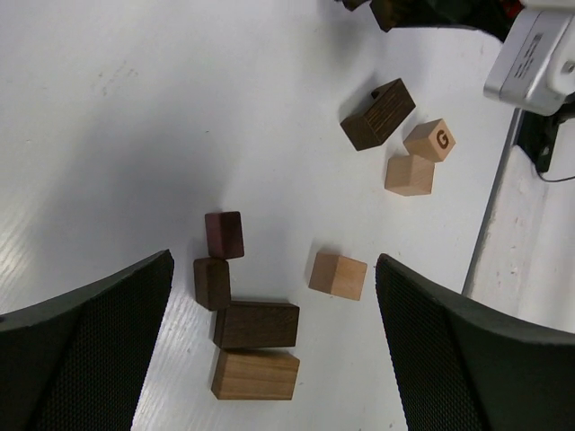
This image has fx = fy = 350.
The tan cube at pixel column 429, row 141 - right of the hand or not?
Yes

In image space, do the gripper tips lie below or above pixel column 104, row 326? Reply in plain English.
The gripper tips appear above pixel column 104, row 326 in the picture.

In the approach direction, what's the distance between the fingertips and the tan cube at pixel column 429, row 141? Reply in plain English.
Moving straight along its axis, the tool tip reaches the level of the tan cube at pixel column 429, row 141 after 17.5 cm.

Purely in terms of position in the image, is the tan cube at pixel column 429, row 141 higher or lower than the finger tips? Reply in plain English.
The tan cube at pixel column 429, row 141 is higher in the image.

